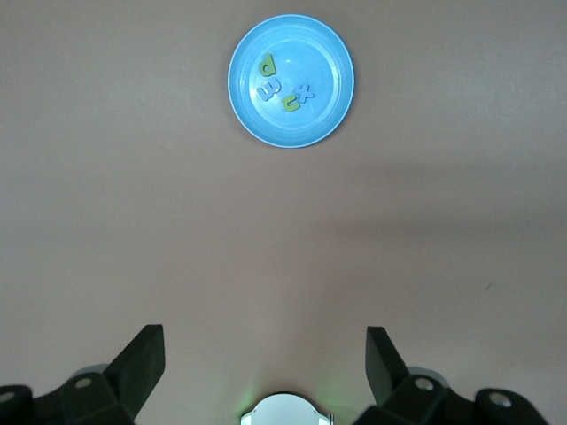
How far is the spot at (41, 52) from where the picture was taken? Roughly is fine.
563 mm.
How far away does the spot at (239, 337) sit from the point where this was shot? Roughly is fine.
684 mm.
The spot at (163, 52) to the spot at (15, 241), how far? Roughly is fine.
456 mm.
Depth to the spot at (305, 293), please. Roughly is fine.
655 mm.
